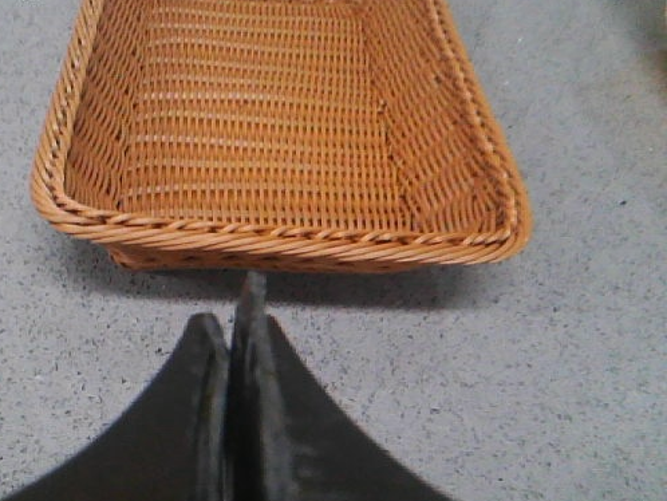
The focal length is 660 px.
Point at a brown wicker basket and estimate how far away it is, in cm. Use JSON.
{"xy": [269, 105], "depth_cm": 44.6}
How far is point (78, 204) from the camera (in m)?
0.292
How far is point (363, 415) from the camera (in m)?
0.315
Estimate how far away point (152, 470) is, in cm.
6.9
